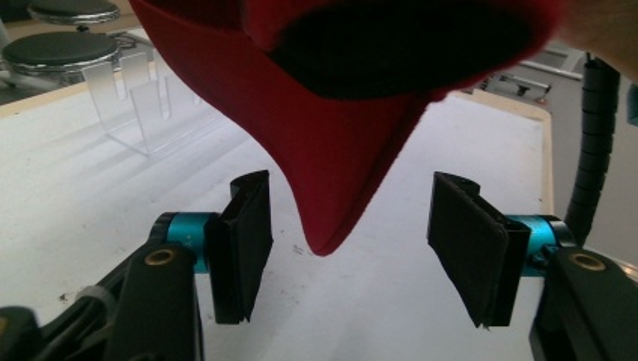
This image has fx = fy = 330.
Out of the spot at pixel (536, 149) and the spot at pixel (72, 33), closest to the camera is the spot at pixel (536, 149).
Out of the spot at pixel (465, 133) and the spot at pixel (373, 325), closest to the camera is the spot at pixel (373, 325).
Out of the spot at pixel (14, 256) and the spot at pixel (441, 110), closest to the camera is the spot at pixel (14, 256).
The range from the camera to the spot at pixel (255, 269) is 3.4 inches.
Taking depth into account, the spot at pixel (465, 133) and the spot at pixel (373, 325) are 11.6 inches apart.
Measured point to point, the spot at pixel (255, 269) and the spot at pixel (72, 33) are 57.9 inches apart.
